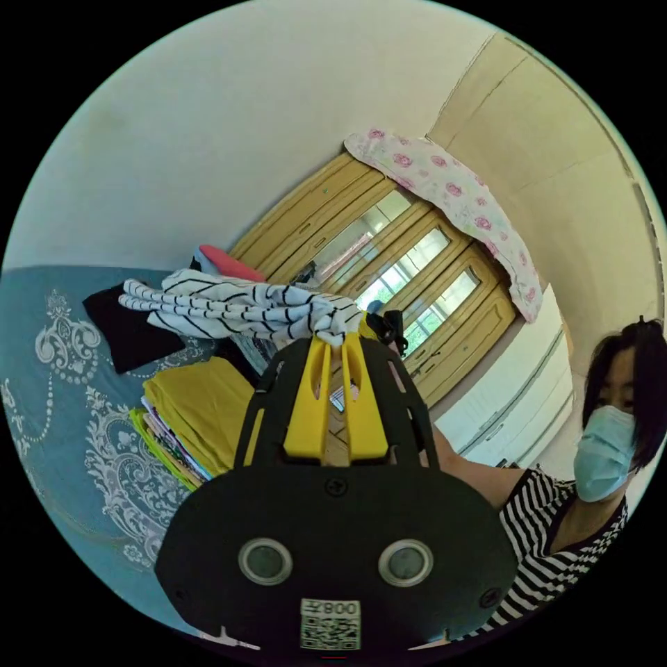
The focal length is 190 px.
> Guess how far the point at <456, 369> is from the lens. Round it. Say it as you would aloud.
One hundred thirty-eight centimetres
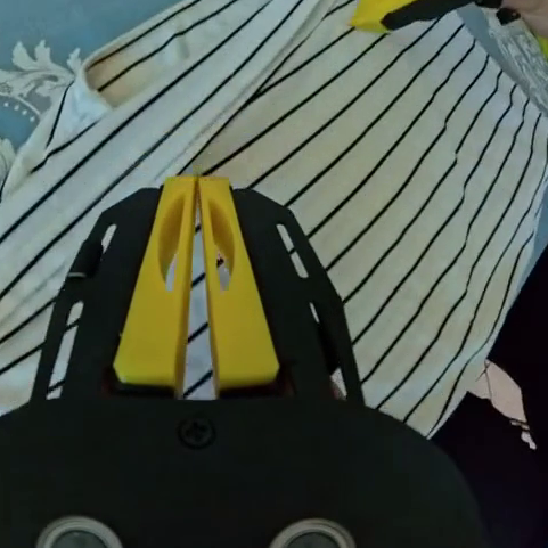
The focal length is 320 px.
> Guess how far the point at <296, 104> is from the lens. Round it. Say it as you would aloud.
Twenty centimetres
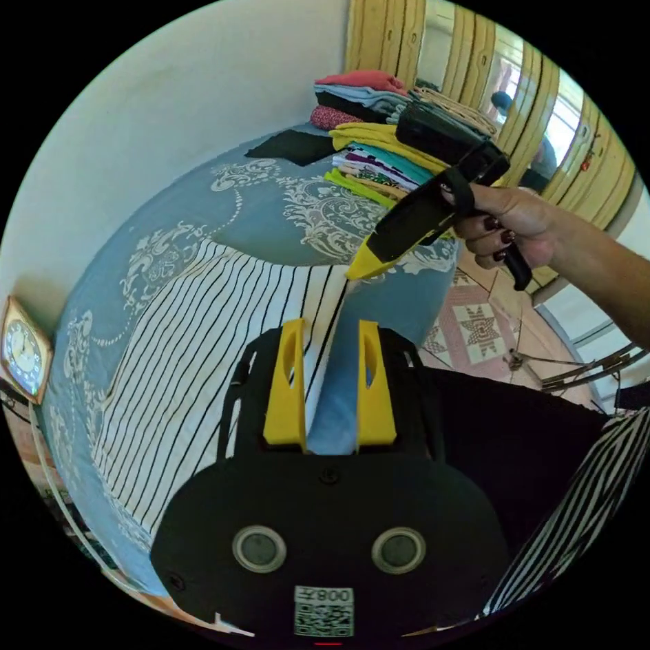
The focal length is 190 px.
> Guess how far the point at <164, 370> is from the lens. Round it. Say it as you would aloud.
Twenty-four centimetres
